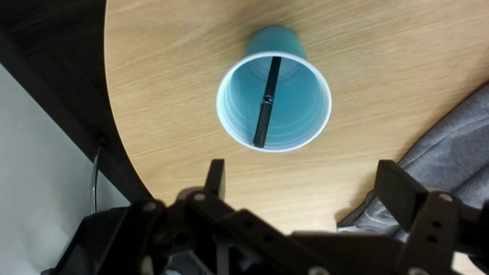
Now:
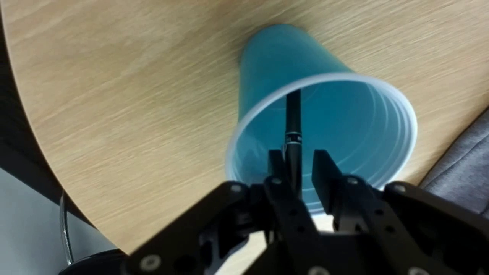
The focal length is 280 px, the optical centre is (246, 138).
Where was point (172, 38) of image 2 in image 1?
[209, 26]
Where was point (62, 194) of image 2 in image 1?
[98, 153]
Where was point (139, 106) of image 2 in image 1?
[178, 70]
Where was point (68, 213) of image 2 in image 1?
[99, 172]
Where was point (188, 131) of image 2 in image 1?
[209, 95]
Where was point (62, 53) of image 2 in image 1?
[137, 25]
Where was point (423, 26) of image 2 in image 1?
[387, 43]
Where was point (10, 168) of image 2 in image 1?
[61, 123]
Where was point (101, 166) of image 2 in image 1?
[144, 111]
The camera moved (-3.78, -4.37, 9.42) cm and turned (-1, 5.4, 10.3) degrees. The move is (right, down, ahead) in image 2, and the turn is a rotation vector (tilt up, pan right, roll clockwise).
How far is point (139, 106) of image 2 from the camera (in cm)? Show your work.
Same point in image 1: (178, 70)
Lens distortion: small
Without the rotation = (178, 70) rotated by (1, -5.4, -10.3) degrees = (137, 79)
Shift in y = 79 - 106 = -27 px
Pixels from centre = 79 - 138 = -59 px
Depth = (focal length × move down - pixels from centre × move ahead) / shift = (280 × (-4.37) - (-59) × 9.42) / (-27) = (-1223.6 - (-555.78)) / (-27) = -667.82 / (-27) = 24.7 cm
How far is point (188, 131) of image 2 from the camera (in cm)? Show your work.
Same point in image 1: (209, 95)
Lens distortion: small
Without the rotation = (209, 95) rotated by (1, -5.4, -10.3) degrees = (174, 99)
Shift in y = 99 - 131 = -32 px
Pixels from centre = 99 - 138 = -39 px
Depth = (focal length × move down - pixels from centre × move ahead) / shift = (280 × (-4.37) - (-39) × 9.42) / (-32) = (-1223.6 - (-367.38)) / (-32) = -856.22 / (-32) = 26.8 cm
